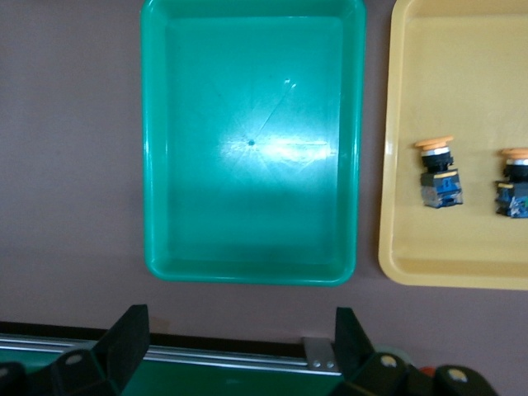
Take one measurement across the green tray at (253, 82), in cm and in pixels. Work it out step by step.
Physical span ≈ 24.7 cm
Opposite edges: (143, 142), (359, 142)
Span in pixels = 359 - 143 = 216 px
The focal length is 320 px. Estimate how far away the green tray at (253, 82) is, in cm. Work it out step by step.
Distance from the camera = focal length × physical span / span in pixels = 320 × 24.7 / 216 = 36.6 cm
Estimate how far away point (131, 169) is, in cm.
39.7
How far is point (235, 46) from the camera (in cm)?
37.8
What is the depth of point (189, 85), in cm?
38.5
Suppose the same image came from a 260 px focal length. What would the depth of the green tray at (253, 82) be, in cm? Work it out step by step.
Distance from the camera = focal length × physical span / span in pixels = 260 × 24.7 / 216 = 29.7 cm
